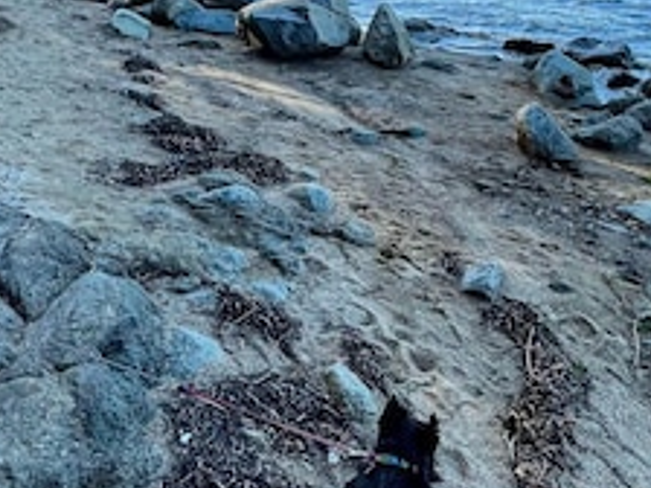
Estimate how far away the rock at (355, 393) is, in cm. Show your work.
Opposite edges: (326, 368), (376, 427)
Real size ≈ 28.2 cm
Apparent size = √((376 - 326)² + (427 - 368)²) = 77 px
Focal length ≈ 740 px
Distance = focal length × real size / apparent size = 740 × 28.2 / 77 = 271.0 cm
